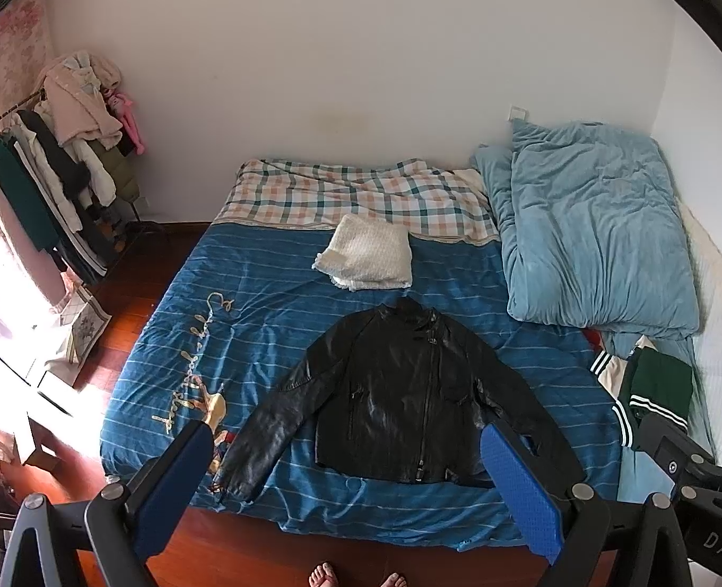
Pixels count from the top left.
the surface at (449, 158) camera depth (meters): 1.53
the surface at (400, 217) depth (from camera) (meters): 1.34
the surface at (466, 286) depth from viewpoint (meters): 1.10
